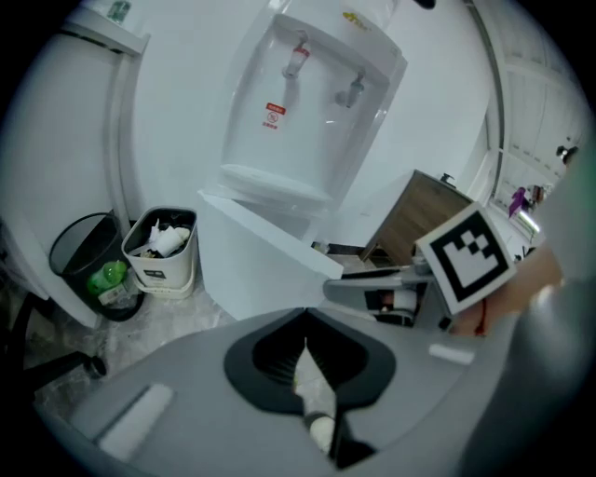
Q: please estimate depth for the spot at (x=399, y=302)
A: Roughly 10.6 cm
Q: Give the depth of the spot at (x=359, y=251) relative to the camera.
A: Roughly 100.5 cm
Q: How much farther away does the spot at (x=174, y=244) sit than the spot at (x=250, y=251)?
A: Roughly 11.5 cm
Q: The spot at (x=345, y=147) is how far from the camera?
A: Roughly 25.7 cm
